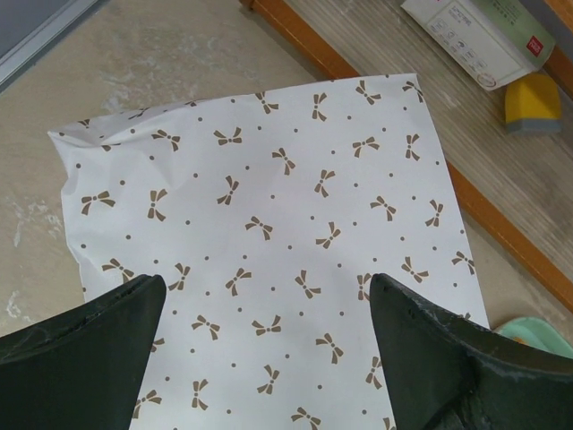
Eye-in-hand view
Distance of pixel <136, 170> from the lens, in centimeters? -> about 21.0cm
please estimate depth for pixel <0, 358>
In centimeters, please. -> about 6.7cm
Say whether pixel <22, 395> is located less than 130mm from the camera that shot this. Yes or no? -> yes
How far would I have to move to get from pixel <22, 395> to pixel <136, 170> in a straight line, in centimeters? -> about 15.7cm
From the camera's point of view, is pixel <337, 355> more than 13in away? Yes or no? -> no
